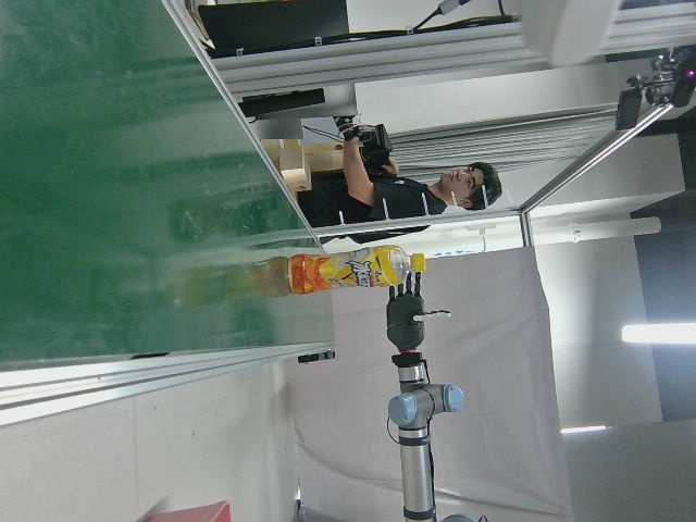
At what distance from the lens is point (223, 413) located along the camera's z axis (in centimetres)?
102.6

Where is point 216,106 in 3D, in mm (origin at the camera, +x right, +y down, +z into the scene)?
(-122, -142, 460)

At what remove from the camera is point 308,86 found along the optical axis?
2.406 ft

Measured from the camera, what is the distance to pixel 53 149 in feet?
0.675

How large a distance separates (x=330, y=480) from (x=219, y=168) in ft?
5.091

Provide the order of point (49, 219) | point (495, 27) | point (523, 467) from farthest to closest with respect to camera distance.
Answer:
point (523, 467) → point (495, 27) → point (49, 219)

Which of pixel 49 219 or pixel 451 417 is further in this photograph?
pixel 451 417

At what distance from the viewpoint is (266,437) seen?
136.7cm

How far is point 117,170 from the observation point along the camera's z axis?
259 millimetres

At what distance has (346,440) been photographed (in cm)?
176.9

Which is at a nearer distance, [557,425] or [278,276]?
[278,276]

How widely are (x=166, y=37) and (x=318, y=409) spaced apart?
1600 millimetres

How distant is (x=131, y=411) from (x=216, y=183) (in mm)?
387

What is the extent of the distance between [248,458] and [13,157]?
1.119 meters

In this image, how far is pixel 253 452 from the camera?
122.4 cm

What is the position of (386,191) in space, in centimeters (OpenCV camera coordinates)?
(16.1, -30.0, 219.1)

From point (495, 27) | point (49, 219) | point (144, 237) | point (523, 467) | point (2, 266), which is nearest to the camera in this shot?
point (2, 266)

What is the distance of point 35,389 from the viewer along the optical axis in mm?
185

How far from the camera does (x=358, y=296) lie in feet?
6.135

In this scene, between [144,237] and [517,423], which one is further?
[517,423]

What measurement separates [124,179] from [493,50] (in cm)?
60.1

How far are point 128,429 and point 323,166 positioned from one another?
6.212ft

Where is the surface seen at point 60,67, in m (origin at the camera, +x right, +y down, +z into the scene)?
(-0.124, -0.083, 0.215)
